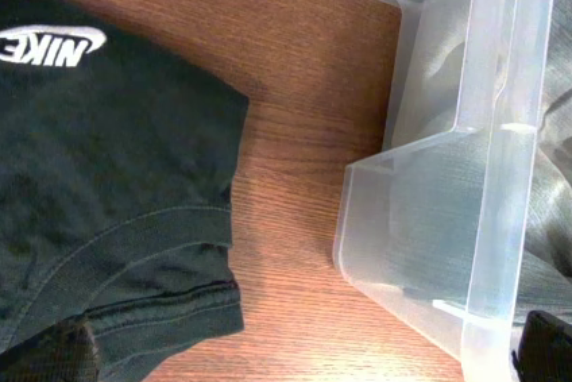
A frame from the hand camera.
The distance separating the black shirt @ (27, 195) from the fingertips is 13.7 centimetres.
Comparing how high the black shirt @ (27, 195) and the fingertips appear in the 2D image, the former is higher.
